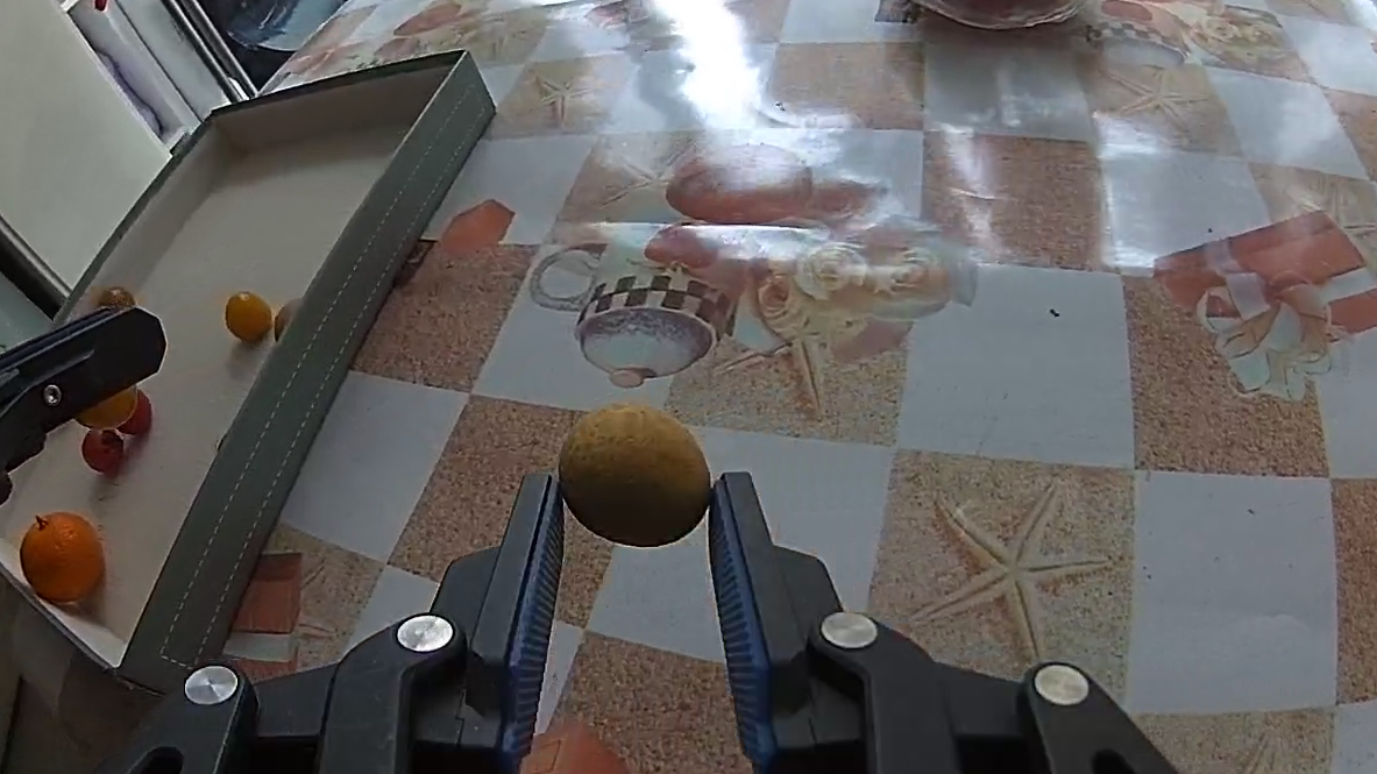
What would you say the width of the dull yellow round fruit is, in cm? 2.6 centimetres
distance camera the dull yellow round fruit
(in cm) 11.5 centimetres
Distance from camera: which is greater, the tray or the table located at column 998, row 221? The tray
